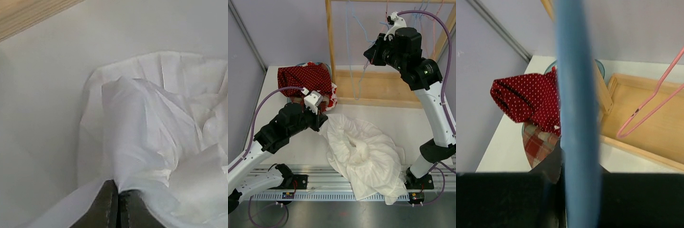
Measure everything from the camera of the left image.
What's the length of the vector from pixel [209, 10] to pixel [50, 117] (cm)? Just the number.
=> 26.4
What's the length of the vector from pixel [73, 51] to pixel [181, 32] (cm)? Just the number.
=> 14.6
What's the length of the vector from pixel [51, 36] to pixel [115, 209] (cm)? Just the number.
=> 39.0
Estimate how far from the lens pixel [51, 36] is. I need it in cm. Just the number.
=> 47.0
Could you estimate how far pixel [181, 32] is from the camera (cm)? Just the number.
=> 49.8
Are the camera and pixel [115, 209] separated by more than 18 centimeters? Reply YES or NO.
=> NO
